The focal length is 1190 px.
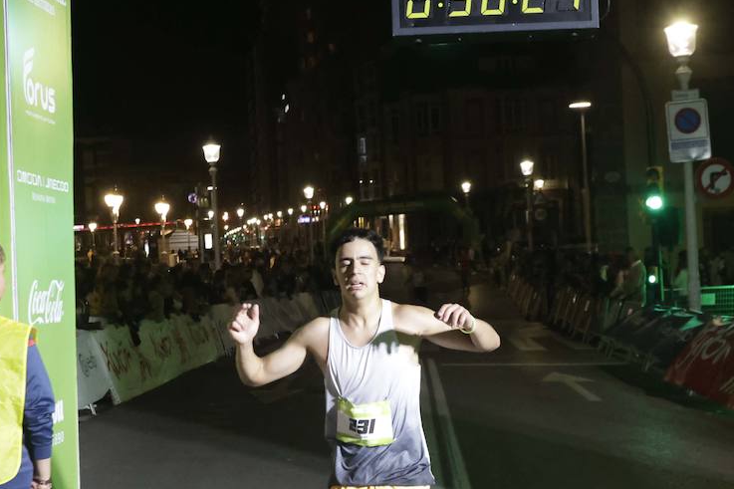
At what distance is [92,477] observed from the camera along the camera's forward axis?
1072 centimetres

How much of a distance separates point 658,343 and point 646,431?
5.67 metres

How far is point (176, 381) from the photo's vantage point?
18.9 m

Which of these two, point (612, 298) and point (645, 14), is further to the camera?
point (645, 14)

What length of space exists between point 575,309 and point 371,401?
827 inches

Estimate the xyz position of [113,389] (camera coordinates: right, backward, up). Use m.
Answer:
(-3.46, -16.15, -1.98)

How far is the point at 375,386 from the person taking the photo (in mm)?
4959

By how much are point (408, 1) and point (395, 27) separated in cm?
16

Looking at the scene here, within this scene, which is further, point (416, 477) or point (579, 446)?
point (579, 446)

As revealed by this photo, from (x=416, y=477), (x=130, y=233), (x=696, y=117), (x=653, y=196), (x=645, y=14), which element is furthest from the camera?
(x=130, y=233)

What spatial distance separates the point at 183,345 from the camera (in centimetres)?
2053

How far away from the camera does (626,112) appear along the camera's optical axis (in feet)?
142

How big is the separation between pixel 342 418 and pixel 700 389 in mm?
11164

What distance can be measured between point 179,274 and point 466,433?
12.3 m

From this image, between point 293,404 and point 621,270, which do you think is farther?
point 621,270

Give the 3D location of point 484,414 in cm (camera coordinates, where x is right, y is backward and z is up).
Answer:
(137, -1387, -199)

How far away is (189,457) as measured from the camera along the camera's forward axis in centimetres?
1161

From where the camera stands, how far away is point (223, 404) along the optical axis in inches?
618

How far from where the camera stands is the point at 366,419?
4.92 metres

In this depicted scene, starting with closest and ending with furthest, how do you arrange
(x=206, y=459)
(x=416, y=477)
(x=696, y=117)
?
1. (x=416, y=477)
2. (x=206, y=459)
3. (x=696, y=117)

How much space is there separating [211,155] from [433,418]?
17.2 m

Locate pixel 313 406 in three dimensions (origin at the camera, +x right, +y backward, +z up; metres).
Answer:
(-0.68, -15.06, -2.06)

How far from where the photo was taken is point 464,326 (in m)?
4.84
